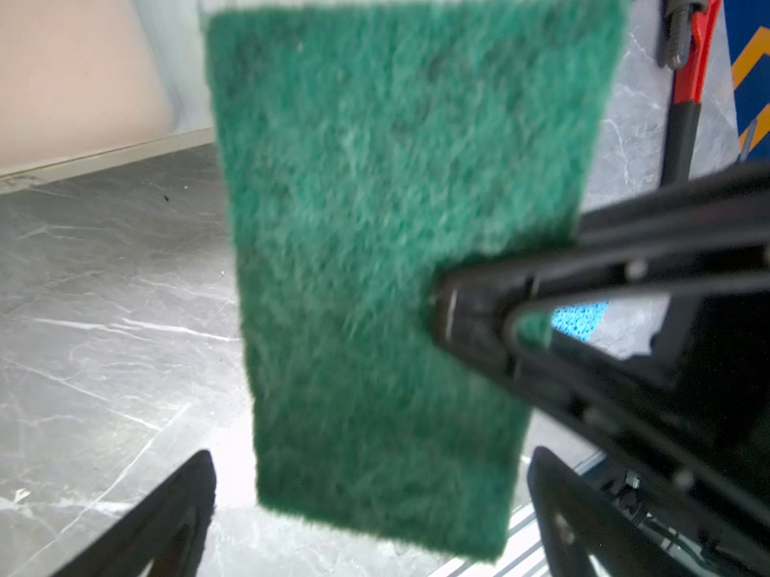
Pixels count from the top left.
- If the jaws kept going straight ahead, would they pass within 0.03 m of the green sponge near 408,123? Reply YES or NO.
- NO
